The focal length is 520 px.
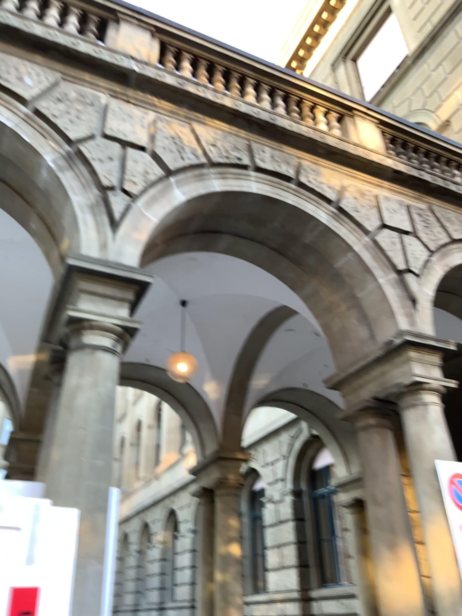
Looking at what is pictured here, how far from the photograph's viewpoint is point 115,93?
4711 mm

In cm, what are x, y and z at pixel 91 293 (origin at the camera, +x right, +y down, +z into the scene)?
(-97, -6, 361)

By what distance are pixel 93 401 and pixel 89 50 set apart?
311 centimetres

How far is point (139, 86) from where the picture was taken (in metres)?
4.84

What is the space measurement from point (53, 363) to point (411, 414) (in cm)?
304

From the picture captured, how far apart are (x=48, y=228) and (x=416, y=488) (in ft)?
12.6

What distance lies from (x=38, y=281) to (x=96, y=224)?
2.91 feet

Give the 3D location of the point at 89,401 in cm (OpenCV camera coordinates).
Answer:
(-87, 62, 321)

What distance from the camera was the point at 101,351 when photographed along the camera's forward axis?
342 centimetres

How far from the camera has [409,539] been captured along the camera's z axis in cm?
428

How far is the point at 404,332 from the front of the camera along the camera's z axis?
193 inches

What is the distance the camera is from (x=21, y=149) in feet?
13.7

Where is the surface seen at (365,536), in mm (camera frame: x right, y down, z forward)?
(1280, 2213, 4875)

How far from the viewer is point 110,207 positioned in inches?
161

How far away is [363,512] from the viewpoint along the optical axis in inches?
195

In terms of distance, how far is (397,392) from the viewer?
4742 millimetres
